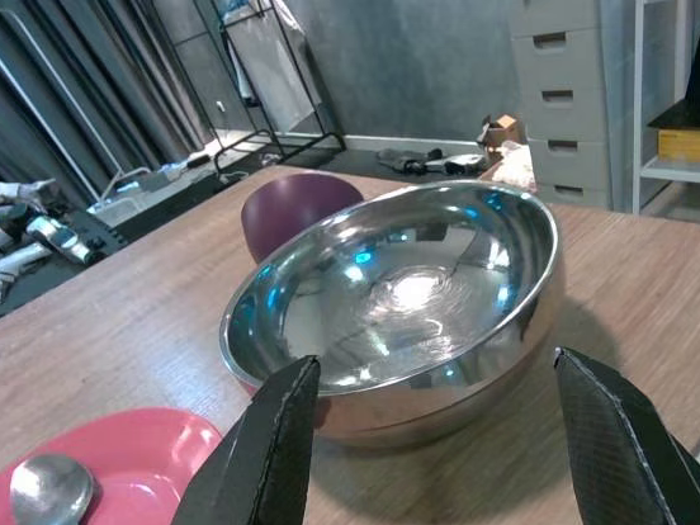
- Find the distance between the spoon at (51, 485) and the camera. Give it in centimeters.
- 27.2 centimeters.
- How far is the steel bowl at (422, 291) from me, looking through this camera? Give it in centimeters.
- 27.5 centimeters.
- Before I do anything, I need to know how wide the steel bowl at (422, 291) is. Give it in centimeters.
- 14.4 centimeters.
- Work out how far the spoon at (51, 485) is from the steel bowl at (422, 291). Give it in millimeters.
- 222 millimeters.
